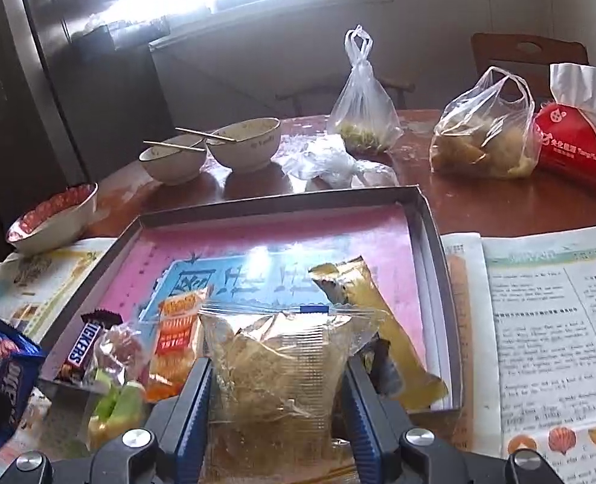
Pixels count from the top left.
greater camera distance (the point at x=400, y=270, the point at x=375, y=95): The point at x=375, y=95.
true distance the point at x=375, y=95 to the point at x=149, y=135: 1.01 m.
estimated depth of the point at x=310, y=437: 0.09 m.
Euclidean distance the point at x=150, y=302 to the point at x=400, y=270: 0.21 m.
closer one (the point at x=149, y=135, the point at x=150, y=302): The point at x=150, y=302.
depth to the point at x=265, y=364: 0.10 m.
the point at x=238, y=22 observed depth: 1.17 m.
